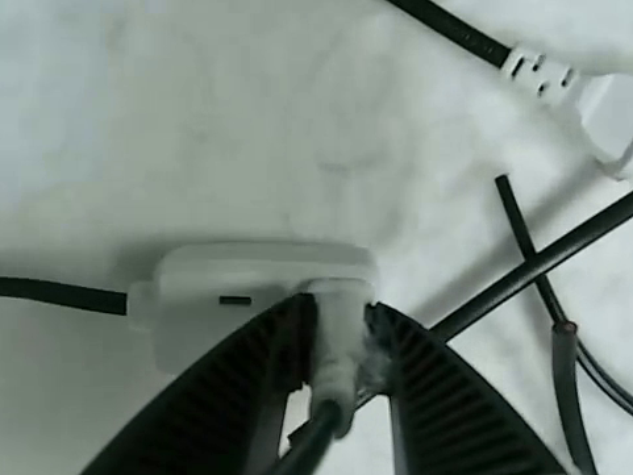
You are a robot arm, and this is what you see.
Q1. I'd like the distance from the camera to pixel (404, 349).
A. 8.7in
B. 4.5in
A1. B

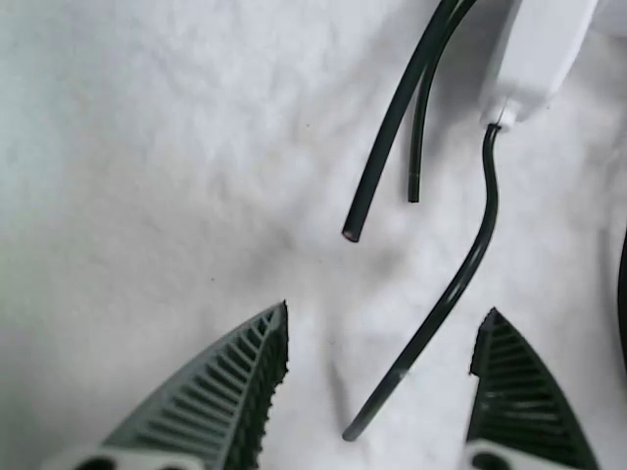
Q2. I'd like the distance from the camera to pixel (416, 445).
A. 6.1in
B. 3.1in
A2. A

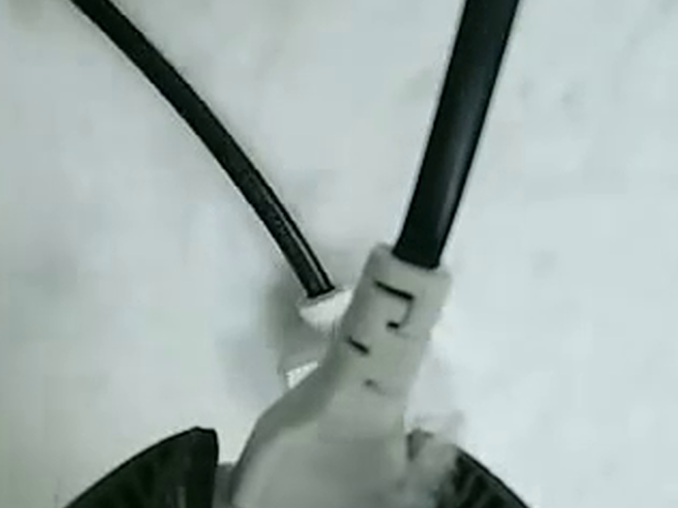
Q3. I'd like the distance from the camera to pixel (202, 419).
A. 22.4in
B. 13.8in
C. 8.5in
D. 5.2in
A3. C

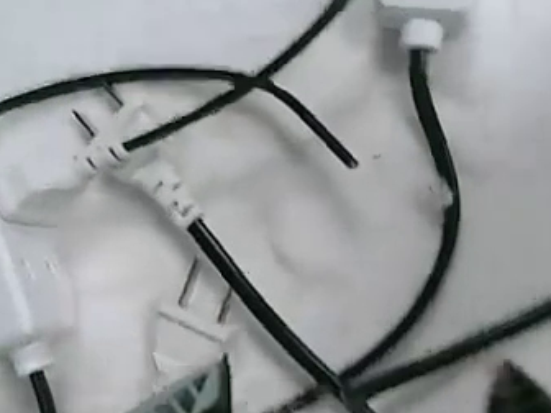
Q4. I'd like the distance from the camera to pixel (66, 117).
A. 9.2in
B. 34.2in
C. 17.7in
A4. A

